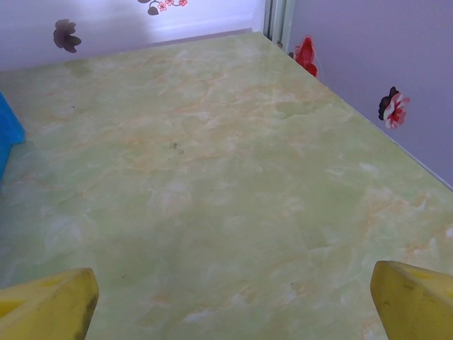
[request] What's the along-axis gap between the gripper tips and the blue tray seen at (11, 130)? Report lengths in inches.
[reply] 6.5 in.
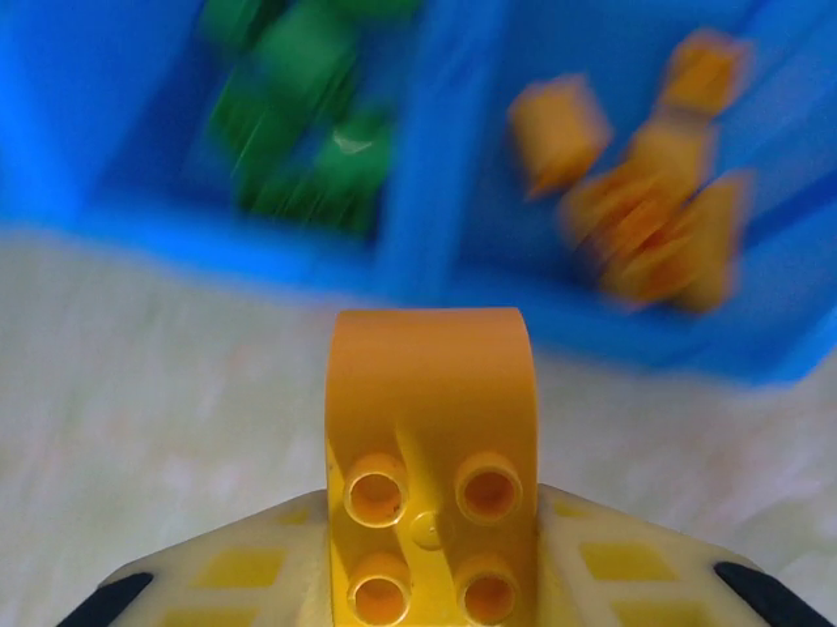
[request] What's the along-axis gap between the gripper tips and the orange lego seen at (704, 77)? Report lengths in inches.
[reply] 8.8 in.
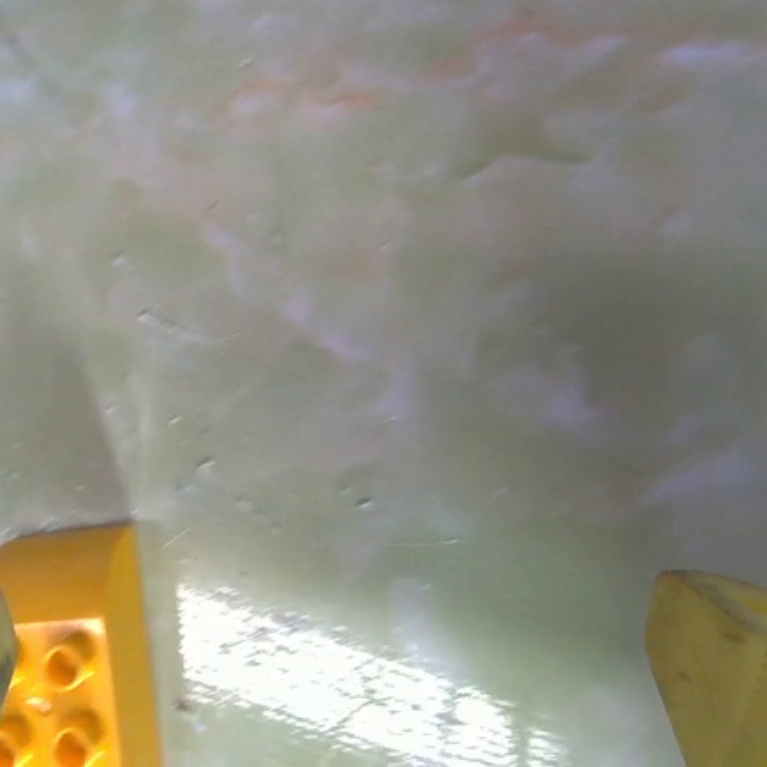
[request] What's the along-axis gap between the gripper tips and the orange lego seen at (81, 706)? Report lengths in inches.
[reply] 1.0 in.
